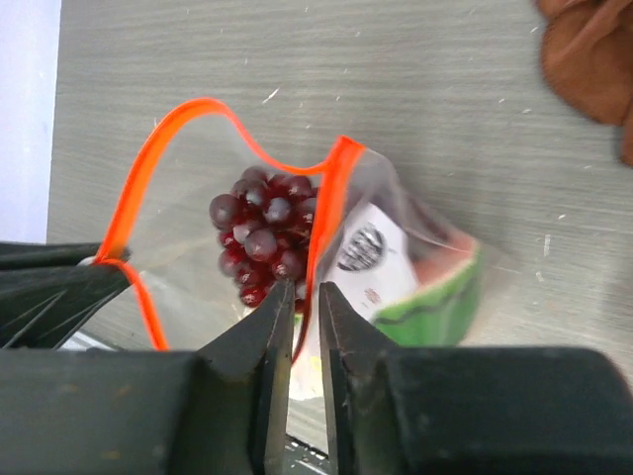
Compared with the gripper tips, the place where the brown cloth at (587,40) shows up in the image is higher.
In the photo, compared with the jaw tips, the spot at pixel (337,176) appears higher.
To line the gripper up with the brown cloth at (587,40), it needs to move 19.8 cm right.
